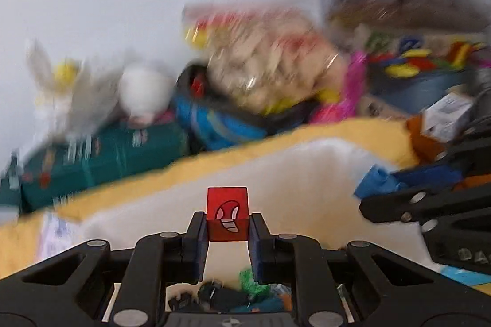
Jaw opening for the red block?
0.018 metres
The yellow cloth at (14, 242) from the red block at (226, 206), distance?
0.355 metres
